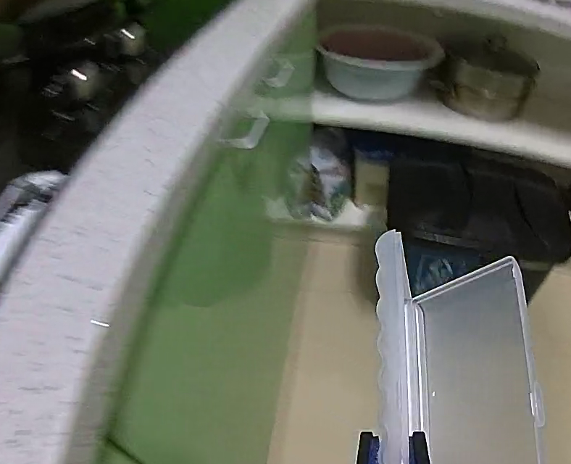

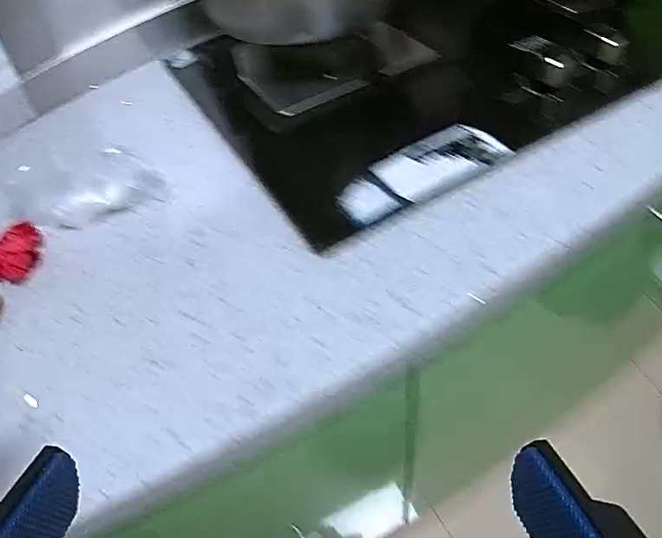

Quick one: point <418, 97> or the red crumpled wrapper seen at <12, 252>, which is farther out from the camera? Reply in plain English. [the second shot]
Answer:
Seen from the camera, of the red crumpled wrapper seen at <12, 252> and point <418, 97> the further one is point <418, 97>.
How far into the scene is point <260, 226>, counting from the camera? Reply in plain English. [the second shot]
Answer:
From where the picture was taken, point <260, 226> is about 42.0 centimetres away.
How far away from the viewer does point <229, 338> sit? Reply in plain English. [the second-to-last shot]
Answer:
The distance from the camera to point <229, 338> is 52.0 centimetres.
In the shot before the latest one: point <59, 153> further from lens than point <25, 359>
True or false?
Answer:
True.
